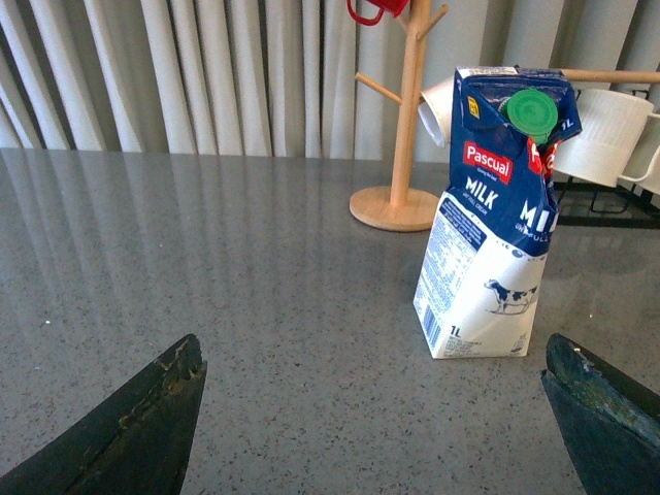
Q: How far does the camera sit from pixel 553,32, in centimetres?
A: 61.8 cm
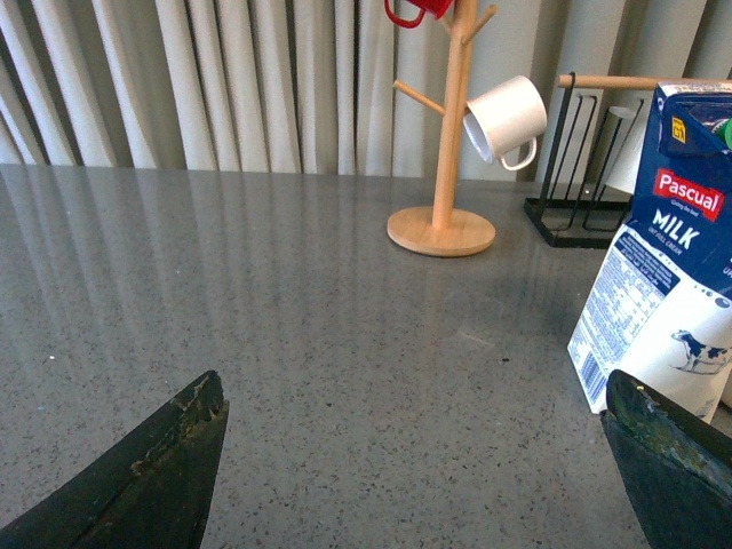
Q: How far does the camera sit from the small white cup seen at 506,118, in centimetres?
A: 45.6 cm
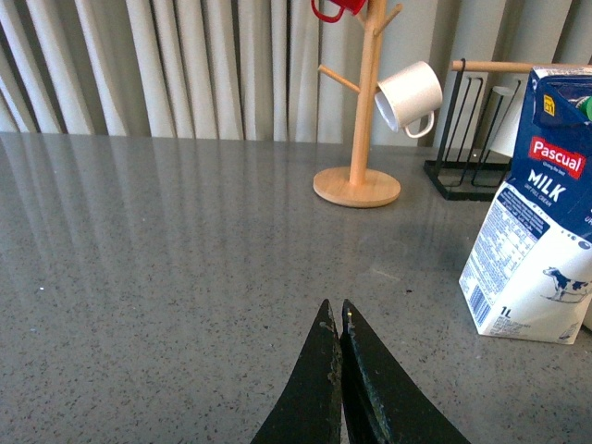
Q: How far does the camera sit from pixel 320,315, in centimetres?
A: 8.8 cm
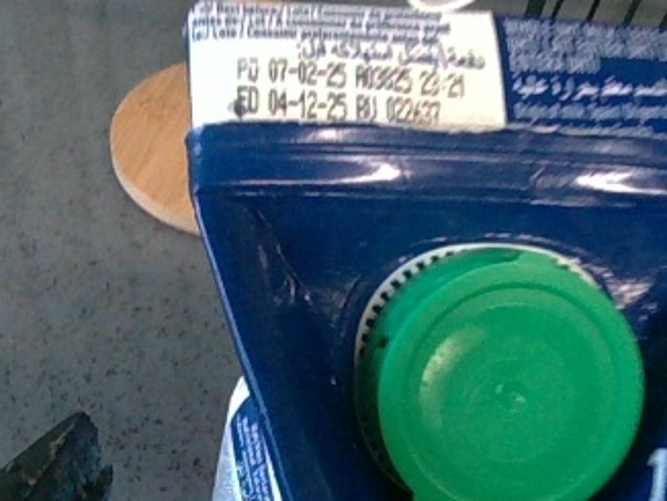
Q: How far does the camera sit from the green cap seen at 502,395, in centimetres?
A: 8.1 cm
